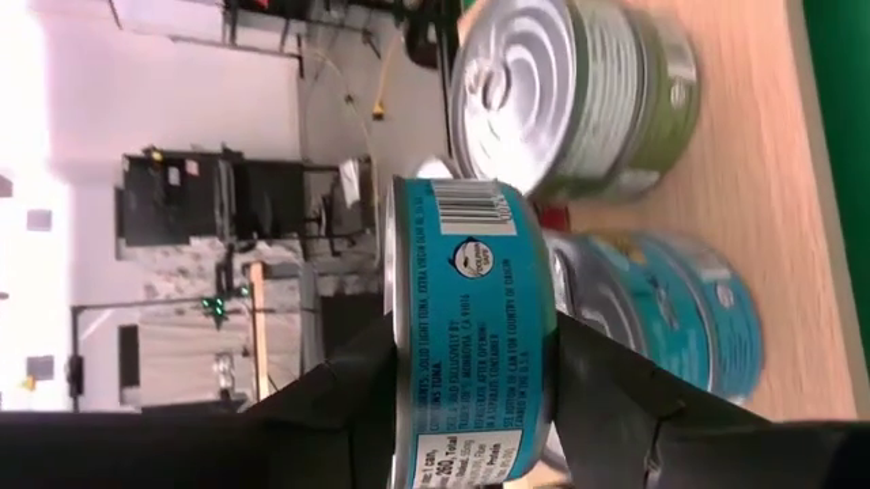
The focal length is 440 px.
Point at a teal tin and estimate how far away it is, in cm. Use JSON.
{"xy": [466, 269], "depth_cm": 8.9}
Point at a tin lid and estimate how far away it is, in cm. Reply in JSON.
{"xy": [514, 87], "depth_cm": 16.8}
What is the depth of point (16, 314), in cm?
319.6
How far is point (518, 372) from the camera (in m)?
0.087
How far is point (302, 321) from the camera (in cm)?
290.7
